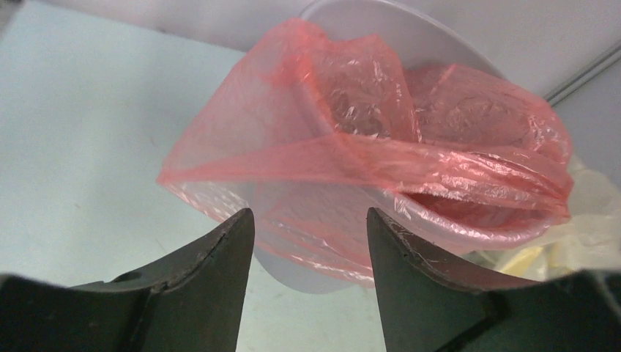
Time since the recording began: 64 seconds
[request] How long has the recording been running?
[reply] 64 seconds
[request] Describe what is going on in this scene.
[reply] Two black gripper fingers are close to a round, pale container lined with a thin plastic bag that hangs over its rim. The container is on a pale surface beside a light grey panel, and something crumpled, whitish and yellow is at the right edge.
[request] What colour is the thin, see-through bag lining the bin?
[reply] The bag is a translucent pinkish red.
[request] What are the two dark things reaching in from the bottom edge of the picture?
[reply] The gripper's fingers
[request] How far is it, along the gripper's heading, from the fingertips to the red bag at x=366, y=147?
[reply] The red bag at x=366, y=147: 48 millimetres.
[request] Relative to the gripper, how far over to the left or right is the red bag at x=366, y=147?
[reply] 33 millimetres right or so.
